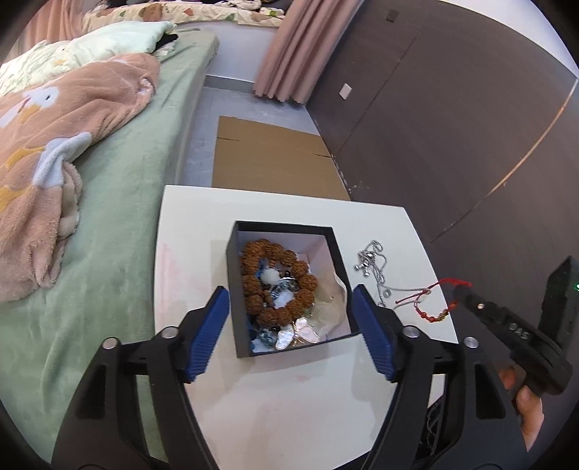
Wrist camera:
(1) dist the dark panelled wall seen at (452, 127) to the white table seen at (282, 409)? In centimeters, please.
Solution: Approximately 92.3 cm.
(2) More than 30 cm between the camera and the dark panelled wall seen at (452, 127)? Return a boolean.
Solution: True
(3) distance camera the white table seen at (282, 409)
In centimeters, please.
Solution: Approximately 16.6 cm.
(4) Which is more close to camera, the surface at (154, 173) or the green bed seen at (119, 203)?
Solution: The green bed seen at (119, 203).
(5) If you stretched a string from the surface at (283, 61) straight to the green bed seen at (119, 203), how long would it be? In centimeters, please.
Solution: Approximately 145.8 cm.
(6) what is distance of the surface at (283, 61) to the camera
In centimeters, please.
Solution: Approximately 115.8 cm.
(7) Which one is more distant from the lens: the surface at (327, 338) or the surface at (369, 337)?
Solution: The surface at (327, 338).
